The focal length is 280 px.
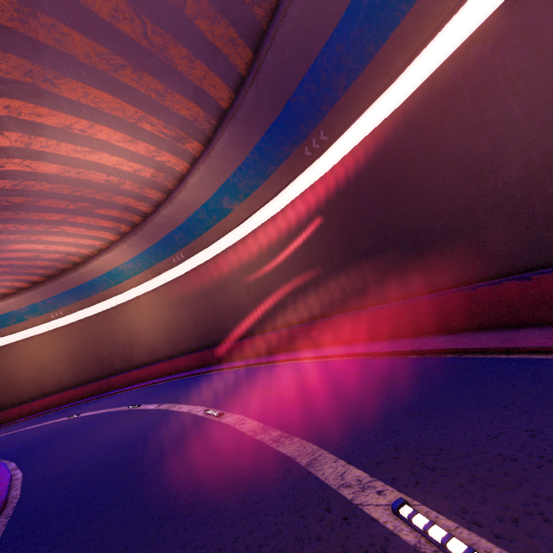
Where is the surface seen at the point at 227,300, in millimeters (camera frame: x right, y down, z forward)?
(-3504, 1705, 19844)

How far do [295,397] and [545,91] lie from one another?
9.53 meters

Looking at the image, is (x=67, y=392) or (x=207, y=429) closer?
(x=207, y=429)

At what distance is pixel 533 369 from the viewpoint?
5043mm

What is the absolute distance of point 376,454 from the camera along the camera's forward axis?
4.02 metres

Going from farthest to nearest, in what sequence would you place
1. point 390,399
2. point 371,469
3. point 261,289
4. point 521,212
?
point 261,289 > point 521,212 > point 390,399 > point 371,469

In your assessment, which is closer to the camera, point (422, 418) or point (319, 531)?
point (319, 531)

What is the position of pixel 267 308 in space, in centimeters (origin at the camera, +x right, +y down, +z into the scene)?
(-57, 197, 1731)

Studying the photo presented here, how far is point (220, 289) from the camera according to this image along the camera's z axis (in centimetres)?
2023

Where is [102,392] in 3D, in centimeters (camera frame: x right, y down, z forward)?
(-1640, 1095, 2605)

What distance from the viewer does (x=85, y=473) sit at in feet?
22.7

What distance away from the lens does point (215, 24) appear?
29.8 ft

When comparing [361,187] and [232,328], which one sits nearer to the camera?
[361,187]

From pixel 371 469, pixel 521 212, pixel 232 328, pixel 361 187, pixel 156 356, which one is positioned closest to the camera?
pixel 371 469

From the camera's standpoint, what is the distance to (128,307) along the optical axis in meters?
26.0

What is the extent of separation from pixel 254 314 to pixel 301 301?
14.1 feet

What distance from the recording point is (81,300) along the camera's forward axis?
2709 cm

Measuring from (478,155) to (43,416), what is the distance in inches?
1358

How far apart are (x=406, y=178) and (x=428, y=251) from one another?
8.69ft

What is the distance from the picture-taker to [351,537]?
280cm

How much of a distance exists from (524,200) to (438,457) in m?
6.91

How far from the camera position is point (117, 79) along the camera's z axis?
998 centimetres

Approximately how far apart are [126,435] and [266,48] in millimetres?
14000
